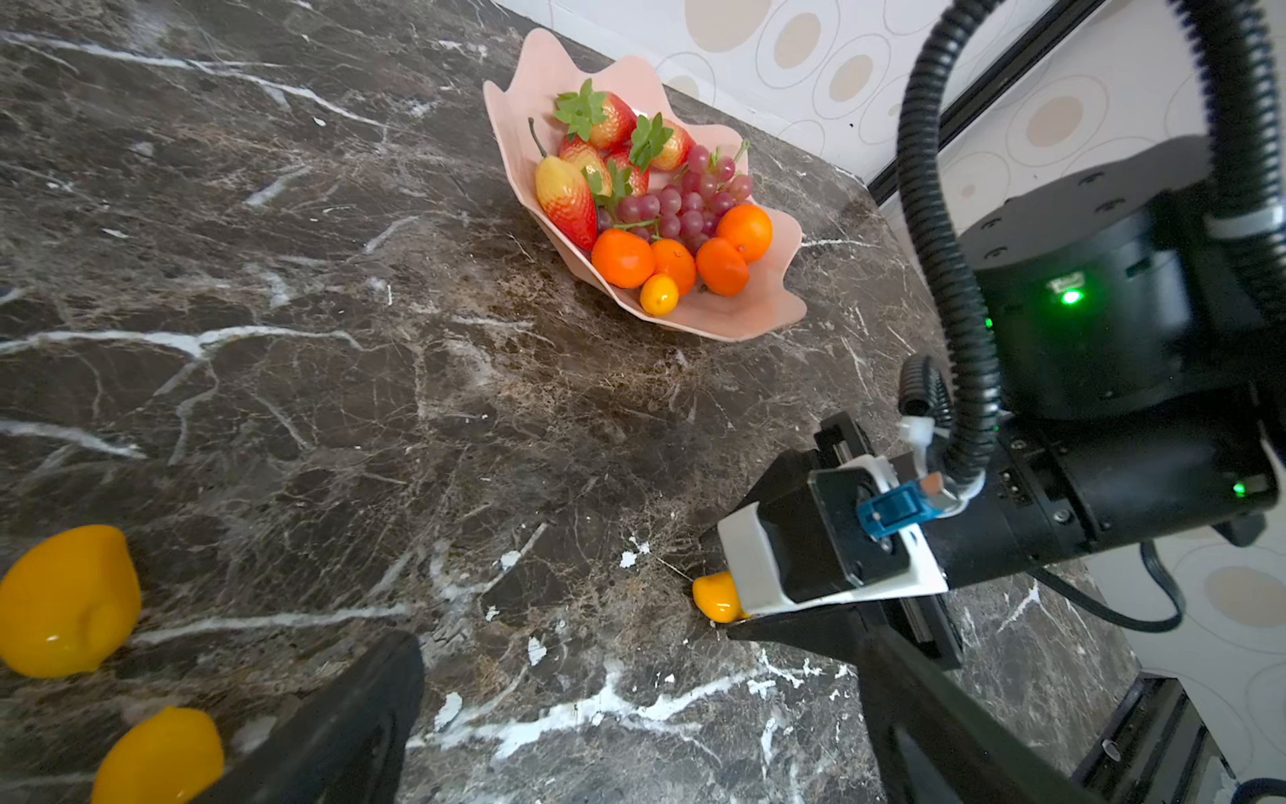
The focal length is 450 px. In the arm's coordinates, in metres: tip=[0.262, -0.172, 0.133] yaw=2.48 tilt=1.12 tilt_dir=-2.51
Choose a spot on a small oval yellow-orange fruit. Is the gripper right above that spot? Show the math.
Small oval yellow-orange fruit: at (163, 763)
Going straight down, the gripper lands at: (482, 690)
Offset right in the image ~ -0.090 m
Offset up in the image ~ -0.018 m
Image right, in the arm's axes = (cos(yaw), sin(yaw)) = (cos(2.48), sin(2.48)) = (-0.789, 0.614)
Image up, in the arm's axes = (-sin(yaw), cos(yaw)) = (-0.614, -0.789)
Move = offset right * image right + offset up * image up = -0.090 * (-0.789, 0.614) + (-0.018) * (-0.614, -0.789) = (0.082, -0.041) m
New position = tip + move = (0.262, -0.172) + (0.082, -0.041) = (0.344, -0.213) m
Distance to move = sqrt(0.082**2 + (-0.041)**2) = 0.092 m
Lined up (within 0.02 m)? 0.092 >= 0.02, so no
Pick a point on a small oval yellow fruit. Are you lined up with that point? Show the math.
Small oval yellow fruit: at (717, 598)
Going straight down, the gripper lands at: (482, 690)
Offset right in the image ~ 0.111 m
Offset up in the image ~ 0.041 m
Image right, in the arm's axes = (cos(yaw), sin(yaw)) = (cos(2.48), sin(2.48)) = (-0.789, 0.614)
Image up, in the arm's axes = (-sin(yaw), cos(yaw)) = (-0.614, -0.789)
Move = offset right * image right + offset up * image up = 0.111 * (-0.789, 0.614) + 0.041 * (-0.614, -0.789) = (-0.113, 0.036) m
New position = tip + move = (0.262, -0.172) + (-0.113, 0.036) = (0.149, -0.136) m
Distance to move = sqrt((-0.113)**2 + 0.036**2) = 0.119 m
Lined up (within 0.02 m)? 0.119 >= 0.02, so no
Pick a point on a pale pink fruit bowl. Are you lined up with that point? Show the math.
Pale pink fruit bowl: at (739, 316)
Going straight down, the gripper lands at: (482, 690)
Offset right in the image ~ 0.137 m
Offset up in the image ~ 0.223 m
Image right, in the arm's axes = (cos(yaw), sin(yaw)) = (cos(2.48), sin(2.48)) = (-0.789, 0.614)
Image up, in the arm's axes = (-sin(yaw), cos(yaw)) = (-0.614, -0.789)
Move = offset right * image right + offset up * image up = 0.137 * (-0.789, 0.614) + 0.223 * (-0.614, -0.789) = (-0.245, -0.092) m
New position = tip + move = (0.262, -0.172) + (-0.245, -0.092) = (0.017, -0.264) m
Distance to move = sqrt((-0.245)**2 + (-0.092)**2) = 0.262 m
Lined up (within 0.02 m)? 0.262 >= 0.02, so no
